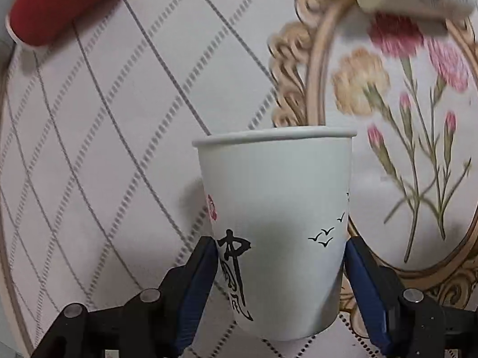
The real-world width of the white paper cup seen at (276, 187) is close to 4.8 centimetres.
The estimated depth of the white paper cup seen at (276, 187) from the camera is 8.5 centimetres.
